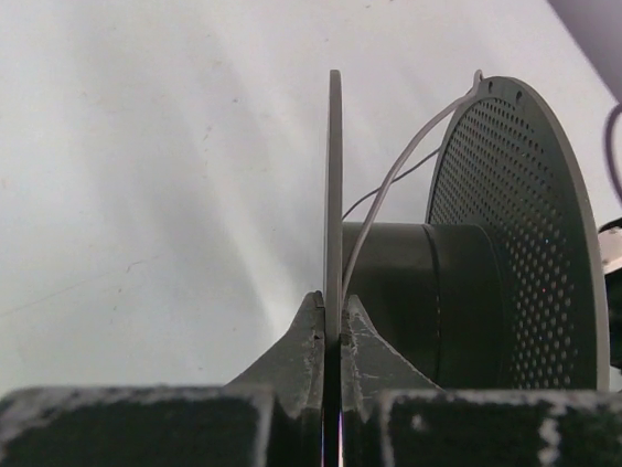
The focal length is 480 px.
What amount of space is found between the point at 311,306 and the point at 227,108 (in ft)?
1.382

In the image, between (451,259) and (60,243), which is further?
(60,243)

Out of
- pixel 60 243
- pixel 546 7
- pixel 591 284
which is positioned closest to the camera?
pixel 591 284

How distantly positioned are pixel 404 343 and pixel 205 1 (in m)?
0.529

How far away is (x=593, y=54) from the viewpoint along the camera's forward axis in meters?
0.752

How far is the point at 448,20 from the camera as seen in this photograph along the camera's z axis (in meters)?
0.671

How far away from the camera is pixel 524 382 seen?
0.436ft

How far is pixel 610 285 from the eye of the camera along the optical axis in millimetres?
311

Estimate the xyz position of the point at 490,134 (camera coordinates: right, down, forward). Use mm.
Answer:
(65, -36, 168)

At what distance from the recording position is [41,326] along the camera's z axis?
38.1 cm

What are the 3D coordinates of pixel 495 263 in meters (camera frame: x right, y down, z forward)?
(0.064, 0.010, 0.160)

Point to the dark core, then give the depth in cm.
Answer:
(399, 277), 17.2 cm

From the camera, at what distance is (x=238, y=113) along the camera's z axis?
0.512m

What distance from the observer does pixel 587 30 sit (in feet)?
2.512

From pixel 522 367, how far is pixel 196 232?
35.6 cm

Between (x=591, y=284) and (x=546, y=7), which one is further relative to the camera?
(x=546, y=7)

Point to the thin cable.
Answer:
(398, 166)

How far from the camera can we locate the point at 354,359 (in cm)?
9.0

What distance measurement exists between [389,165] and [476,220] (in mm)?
369
